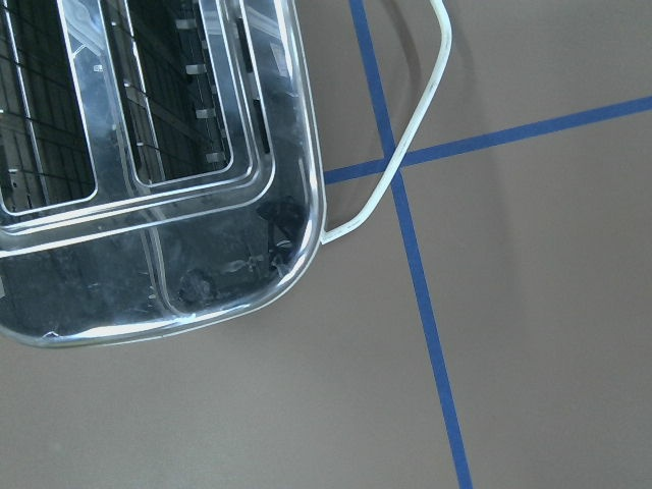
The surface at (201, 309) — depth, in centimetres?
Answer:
The camera is 18.1cm from the surface at (201, 309).
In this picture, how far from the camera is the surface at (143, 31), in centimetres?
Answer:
Approximately 23.1cm.
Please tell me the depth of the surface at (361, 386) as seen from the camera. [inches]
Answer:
14.3in from the camera.
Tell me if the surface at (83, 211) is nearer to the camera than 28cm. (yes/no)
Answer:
yes
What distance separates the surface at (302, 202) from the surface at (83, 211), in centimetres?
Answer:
Around 8.2cm, point to point.
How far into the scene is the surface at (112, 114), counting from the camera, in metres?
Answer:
It's 0.178m away.
